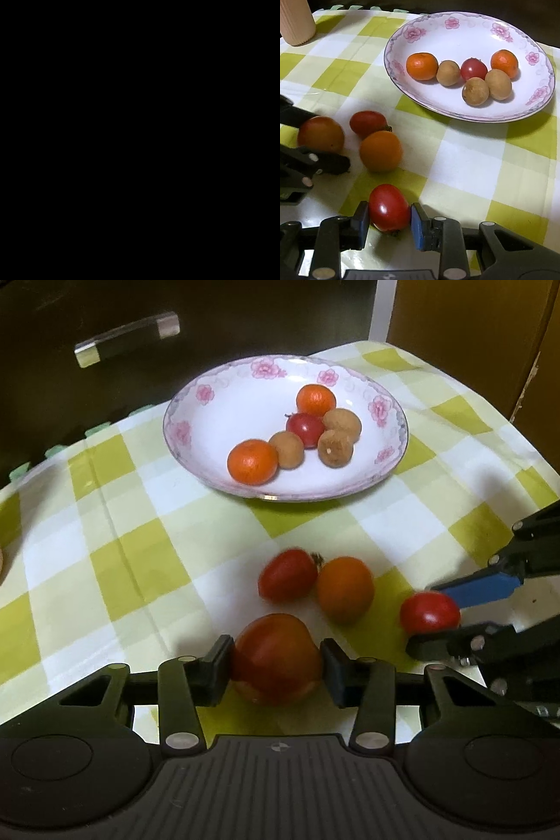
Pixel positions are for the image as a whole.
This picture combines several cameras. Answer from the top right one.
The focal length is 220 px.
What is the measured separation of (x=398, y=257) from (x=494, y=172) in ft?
0.342

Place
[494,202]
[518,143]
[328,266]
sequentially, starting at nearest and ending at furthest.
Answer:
1. [328,266]
2. [494,202]
3. [518,143]

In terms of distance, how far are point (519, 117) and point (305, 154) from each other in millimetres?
166

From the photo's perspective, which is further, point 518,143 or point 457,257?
point 518,143

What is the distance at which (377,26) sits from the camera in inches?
11.94

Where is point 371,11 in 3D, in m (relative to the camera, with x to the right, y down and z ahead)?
(-0.075, -0.221, 0.330)

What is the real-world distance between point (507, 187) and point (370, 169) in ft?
0.381

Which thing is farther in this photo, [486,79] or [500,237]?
[486,79]

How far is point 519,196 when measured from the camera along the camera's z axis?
0.560 ft

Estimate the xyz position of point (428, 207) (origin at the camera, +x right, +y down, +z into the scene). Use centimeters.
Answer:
(0.8, 5.3, 17.0)

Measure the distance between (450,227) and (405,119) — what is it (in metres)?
0.141

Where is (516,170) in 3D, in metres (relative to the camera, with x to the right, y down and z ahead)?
(0.086, 0.025, 0.183)

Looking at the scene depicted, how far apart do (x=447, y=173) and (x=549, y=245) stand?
0.110 m

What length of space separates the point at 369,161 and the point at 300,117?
0.255ft

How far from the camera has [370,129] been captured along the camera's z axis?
0.188m

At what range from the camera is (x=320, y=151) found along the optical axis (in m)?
0.156

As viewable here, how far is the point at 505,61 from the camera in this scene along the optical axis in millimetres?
214

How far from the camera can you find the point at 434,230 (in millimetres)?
97

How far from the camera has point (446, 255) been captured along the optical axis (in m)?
0.067

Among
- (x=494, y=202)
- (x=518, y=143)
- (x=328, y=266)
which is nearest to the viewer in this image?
(x=328, y=266)

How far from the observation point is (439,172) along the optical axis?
0.185 m

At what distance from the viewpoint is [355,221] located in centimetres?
9.8

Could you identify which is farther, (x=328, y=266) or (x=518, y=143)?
(x=518, y=143)
